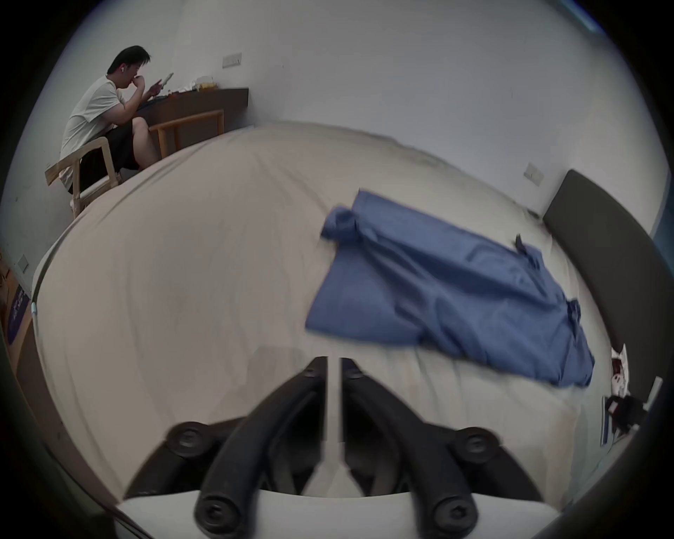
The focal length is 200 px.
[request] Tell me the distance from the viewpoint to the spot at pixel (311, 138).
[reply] ~27.2in
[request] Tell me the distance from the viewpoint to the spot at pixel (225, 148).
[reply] ~19.9in
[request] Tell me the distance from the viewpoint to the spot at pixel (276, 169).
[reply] ~16.2in
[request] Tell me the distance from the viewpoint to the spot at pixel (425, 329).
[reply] ~7.4in
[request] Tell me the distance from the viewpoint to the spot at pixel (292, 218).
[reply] ~11.4in
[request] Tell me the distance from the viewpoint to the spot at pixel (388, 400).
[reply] ~2.6in
